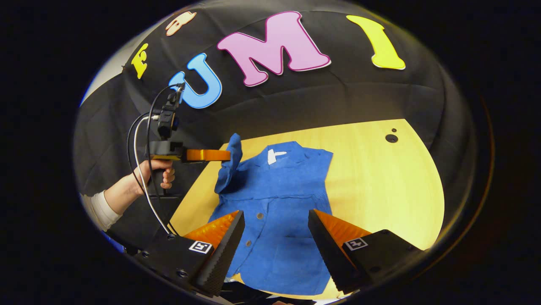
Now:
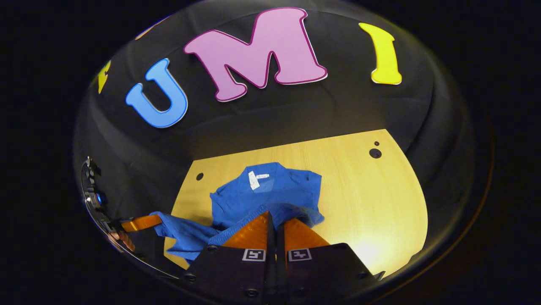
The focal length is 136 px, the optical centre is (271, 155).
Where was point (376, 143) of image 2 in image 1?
[393, 130]
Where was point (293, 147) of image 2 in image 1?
[313, 131]
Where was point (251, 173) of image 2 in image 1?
[270, 150]
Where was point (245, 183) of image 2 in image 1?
[264, 159]
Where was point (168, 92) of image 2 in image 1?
[206, 79]
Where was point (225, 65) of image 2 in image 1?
[249, 58]
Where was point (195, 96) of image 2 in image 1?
[228, 82]
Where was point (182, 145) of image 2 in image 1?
[215, 127]
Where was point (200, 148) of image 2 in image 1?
[229, 129]
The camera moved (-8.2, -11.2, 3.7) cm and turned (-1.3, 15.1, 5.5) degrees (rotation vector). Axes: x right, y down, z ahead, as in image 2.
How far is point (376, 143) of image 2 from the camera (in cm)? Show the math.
Match in image 1: (393, 130)
Lens distortion: too large to triangulate
Estimated depth ≈ 45.8 cm
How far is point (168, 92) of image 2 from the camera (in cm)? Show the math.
Match in image 1: (206, 79)
Lens distortion: too large to triangulate
Estimated depth ≈ 33.4 cm
